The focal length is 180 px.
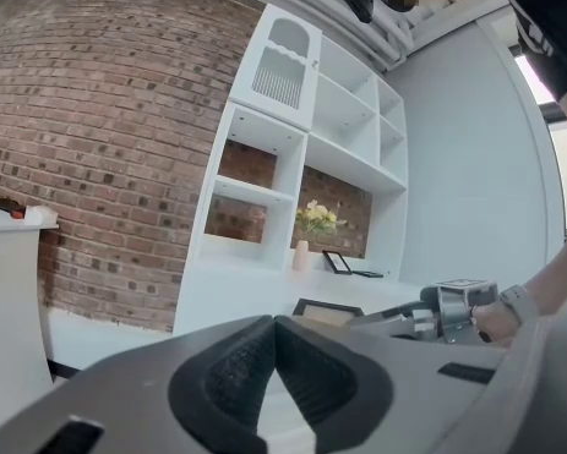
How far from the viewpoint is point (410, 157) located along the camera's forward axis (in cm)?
115.7

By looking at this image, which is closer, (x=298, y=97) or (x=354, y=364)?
(x=354, y=364)

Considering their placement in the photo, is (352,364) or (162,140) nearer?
(352,364)

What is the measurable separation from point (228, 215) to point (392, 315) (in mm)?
712

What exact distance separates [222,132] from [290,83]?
0.332 metres

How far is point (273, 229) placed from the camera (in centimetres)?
67.1

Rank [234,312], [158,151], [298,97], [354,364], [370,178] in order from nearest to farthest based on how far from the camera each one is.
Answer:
1. [354,364]
2. [234,312]
3. [298,97]
4. [158,151]
5. [370,178]

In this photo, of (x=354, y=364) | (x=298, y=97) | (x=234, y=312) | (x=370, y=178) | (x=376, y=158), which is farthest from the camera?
(x=370, y=178)

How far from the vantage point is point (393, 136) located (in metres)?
0.930

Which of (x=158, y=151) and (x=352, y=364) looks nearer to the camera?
(x=352, y=364)

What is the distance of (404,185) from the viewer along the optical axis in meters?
0.891

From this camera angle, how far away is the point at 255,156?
818 millimetres

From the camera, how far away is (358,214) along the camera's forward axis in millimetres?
1166

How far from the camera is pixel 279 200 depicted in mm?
594

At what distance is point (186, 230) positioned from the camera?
0.703 m

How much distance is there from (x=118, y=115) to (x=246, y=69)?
22.96 inches

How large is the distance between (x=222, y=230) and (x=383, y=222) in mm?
883

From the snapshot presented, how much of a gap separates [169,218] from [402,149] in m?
1.256

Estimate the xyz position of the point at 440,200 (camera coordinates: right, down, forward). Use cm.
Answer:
(97.1, -15.9, 95.7)

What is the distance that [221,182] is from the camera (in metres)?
0.489

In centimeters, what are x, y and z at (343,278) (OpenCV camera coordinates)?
(24.9, 21.3, 73.8)

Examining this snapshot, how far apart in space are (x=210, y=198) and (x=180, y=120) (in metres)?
0.504

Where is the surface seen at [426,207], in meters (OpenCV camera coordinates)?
(0.918, -0.119, 1.026)
